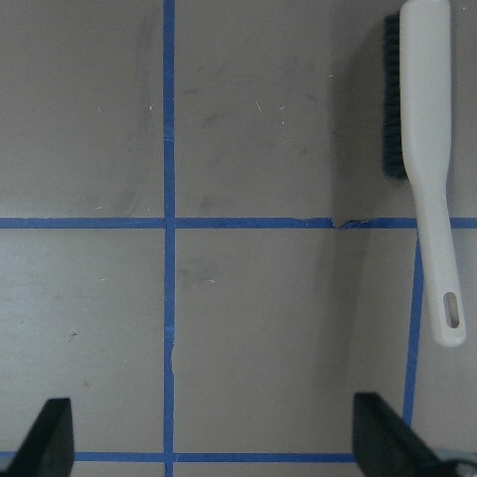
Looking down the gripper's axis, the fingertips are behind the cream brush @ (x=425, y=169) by 22.3 cm.
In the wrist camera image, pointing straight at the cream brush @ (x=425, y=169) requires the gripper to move up.
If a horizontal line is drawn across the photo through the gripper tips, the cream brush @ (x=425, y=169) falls above it.
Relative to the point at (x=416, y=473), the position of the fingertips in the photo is higher.
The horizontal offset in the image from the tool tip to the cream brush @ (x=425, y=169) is 18.8 cm to the right.
